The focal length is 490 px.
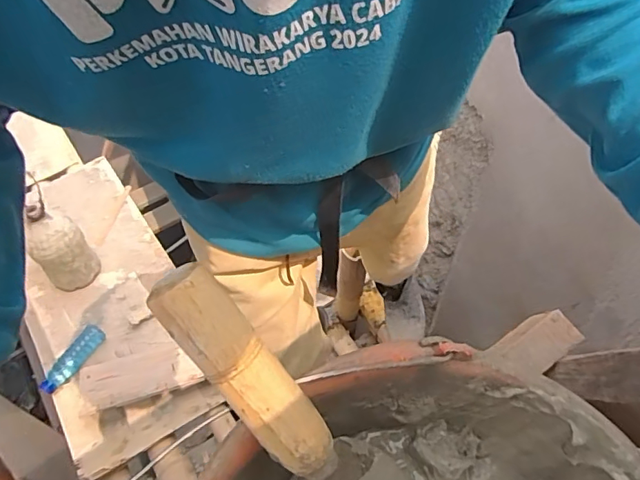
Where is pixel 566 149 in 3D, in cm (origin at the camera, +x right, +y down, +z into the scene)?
(63.7, -23.4, 127.0)

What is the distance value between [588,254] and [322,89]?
1.22 meters

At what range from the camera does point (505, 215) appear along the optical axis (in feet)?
4.85

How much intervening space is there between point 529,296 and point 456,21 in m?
1.34

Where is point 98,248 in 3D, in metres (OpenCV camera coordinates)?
(-0.762, 0.030, 1.688)

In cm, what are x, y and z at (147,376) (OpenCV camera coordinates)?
(-48.1, 38.0, 136.9)

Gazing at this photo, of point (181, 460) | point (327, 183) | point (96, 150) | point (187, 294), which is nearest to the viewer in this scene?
point (187, 294)

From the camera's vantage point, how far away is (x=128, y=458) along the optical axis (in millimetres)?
1262

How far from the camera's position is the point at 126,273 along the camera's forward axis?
64.33 inches

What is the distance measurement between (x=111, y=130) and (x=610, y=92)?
31.8 cm

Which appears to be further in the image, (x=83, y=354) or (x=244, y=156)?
(x=83, y=354)

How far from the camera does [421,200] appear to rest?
2.092 ft

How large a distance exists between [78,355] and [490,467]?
1.37 meters

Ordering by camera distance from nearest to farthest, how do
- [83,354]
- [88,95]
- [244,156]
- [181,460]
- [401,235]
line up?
[88,95], [244,156], [401,235], [181,460], [83,354]

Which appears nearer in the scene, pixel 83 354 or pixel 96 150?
pixel 83 354

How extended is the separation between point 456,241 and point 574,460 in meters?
1.53

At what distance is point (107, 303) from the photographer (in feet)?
5.13

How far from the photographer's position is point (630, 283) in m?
1.21

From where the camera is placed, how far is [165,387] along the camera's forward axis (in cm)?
134.9

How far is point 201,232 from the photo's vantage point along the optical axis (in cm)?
52.5

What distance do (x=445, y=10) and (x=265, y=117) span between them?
0.12 metres

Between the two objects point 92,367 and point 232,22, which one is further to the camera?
point 92,367

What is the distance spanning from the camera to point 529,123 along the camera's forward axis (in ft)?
4.29
